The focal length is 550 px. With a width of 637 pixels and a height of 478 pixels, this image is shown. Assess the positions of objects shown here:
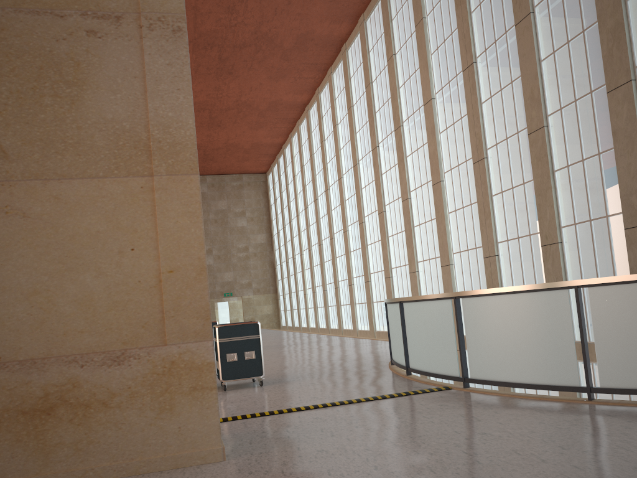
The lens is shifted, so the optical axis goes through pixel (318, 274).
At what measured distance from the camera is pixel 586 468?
5145mm

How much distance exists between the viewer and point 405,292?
27.6m

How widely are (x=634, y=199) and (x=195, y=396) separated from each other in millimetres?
11897

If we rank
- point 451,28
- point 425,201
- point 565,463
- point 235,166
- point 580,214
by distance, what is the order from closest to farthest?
point 565,463 < point 580,214 < point 451,28 < point 425,201 < point 235,166

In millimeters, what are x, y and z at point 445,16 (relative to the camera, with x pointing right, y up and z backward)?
(5016, 10193, -21707)

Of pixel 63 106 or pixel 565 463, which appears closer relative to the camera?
pixel 565 463

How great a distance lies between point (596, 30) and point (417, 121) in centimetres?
1086

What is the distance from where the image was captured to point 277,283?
60.9 metres

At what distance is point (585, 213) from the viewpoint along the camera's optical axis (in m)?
15.2

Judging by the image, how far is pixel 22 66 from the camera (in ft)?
21.3

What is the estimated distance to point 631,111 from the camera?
13327 mm

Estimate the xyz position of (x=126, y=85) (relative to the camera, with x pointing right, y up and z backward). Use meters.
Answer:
(-2.36, 2.33, -6.76)

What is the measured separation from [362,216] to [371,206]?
1289mm

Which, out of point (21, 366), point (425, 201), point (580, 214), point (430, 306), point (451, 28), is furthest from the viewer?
point (425, 201)

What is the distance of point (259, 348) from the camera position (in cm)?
1301

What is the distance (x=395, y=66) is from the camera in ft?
86.7

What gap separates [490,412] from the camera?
25.9ft

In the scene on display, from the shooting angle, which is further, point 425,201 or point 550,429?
point 425,201

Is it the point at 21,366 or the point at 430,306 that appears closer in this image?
the point at 21,366

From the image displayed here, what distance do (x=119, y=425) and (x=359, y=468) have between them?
283cm

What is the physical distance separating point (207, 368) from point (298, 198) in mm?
42569

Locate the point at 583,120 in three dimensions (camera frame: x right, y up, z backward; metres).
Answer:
(7.25, 4.23, -15.05)

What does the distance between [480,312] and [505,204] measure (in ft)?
34.3
